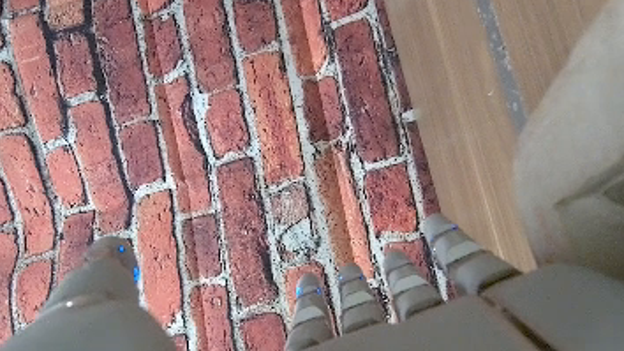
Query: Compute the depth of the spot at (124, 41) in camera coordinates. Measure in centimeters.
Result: It's 61.9 centimeters away.
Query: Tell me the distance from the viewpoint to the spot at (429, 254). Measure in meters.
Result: 0.504 meters or so.
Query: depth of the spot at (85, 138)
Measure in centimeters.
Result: Estimated at 60.8 centimeters.
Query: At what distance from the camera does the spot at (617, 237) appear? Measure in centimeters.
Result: Roughly 9.0 centimeters.
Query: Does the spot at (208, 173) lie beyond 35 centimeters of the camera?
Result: Yep
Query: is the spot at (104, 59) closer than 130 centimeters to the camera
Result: Yep
